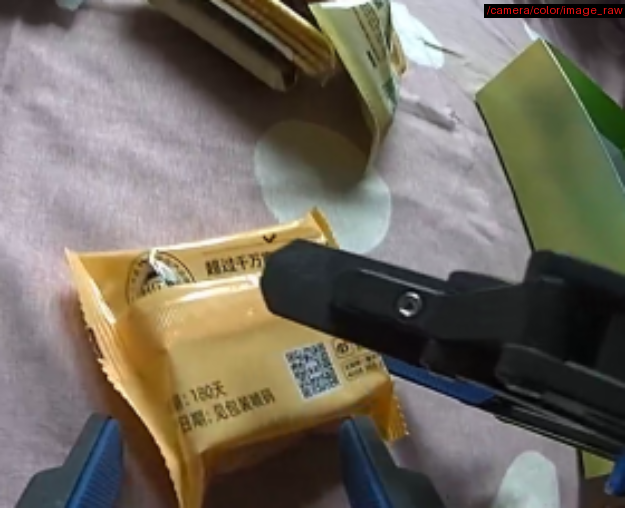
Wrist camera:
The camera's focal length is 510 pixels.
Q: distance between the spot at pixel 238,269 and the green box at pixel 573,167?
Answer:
Approx. 22.7 centimeters
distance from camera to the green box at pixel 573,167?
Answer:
Approx. 26.8 centimeters
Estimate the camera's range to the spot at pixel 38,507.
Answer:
Approx. 7.3 centimeters
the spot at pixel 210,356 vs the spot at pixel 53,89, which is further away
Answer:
The spot at pixel 53,89
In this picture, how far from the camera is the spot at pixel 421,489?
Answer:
Approx. 9.0 centimeters
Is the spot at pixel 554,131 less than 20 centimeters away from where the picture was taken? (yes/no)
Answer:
No
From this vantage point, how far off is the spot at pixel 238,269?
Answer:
Approx. 13.8 centimeters
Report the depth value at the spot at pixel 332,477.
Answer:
Approx. 15.0 centimeters
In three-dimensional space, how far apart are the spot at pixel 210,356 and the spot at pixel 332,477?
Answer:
Approx. 6.4 centimeters
